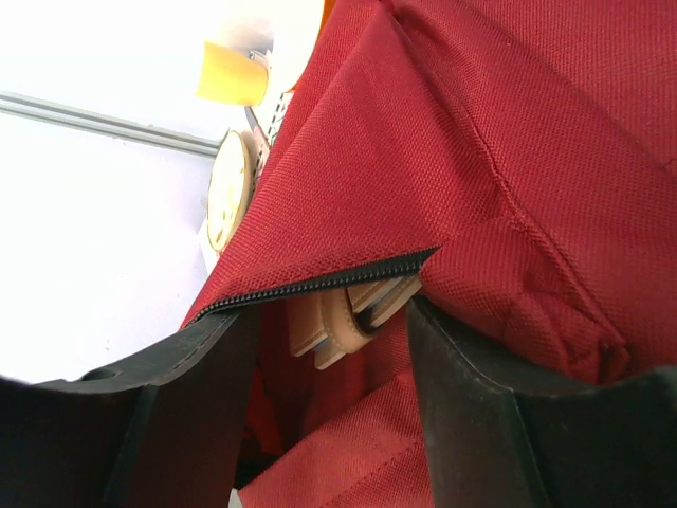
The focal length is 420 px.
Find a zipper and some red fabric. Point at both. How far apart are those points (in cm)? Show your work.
Zipper: pixel (405, 265), depth: about 11.9 cm
Red fabric: pixel (499, 134), depth: about 13.2 cm
Gap in the image plane: about 5.3 cm
Depth gap = 13.2 - 11.9 = 1.3 cm
Straight-line distance = sqrt(gap in the image plane^2 + depth gap^2) = sqrt(5.3^2 + 1.3^2) = 5.5 cm
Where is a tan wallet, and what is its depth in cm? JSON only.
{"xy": [323, 318], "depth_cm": 15.5}
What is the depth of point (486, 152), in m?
0.131
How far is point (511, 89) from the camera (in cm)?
13.8
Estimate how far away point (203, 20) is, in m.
0.603
